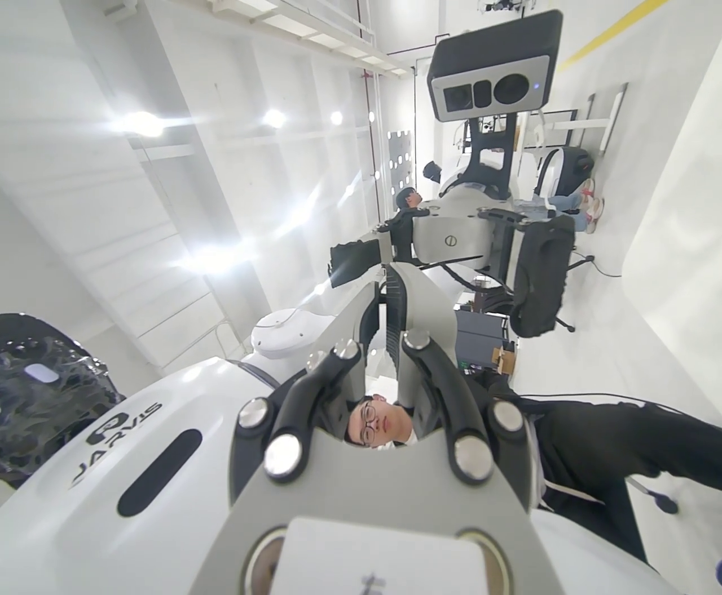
[INFO] closer: the spot at pixel x=567, y=330 or the spot at pixel x=365, y=329: the spot at pixel x=365, y=329
[INFO] closer: the spot at pixel x=612, y=468 or the spot at pixel x=466, y=422: the spot at pixel x=466, y=422
[INFO] closer: the spot at pixel x=95, y=522 or the spot at pixel x=451, y=94: the spot at pixel x=451, y=94
[INFO] measured distance the spot at pixel x=466, y=422 to the spot at pixel x=365, y=329: 48 mm
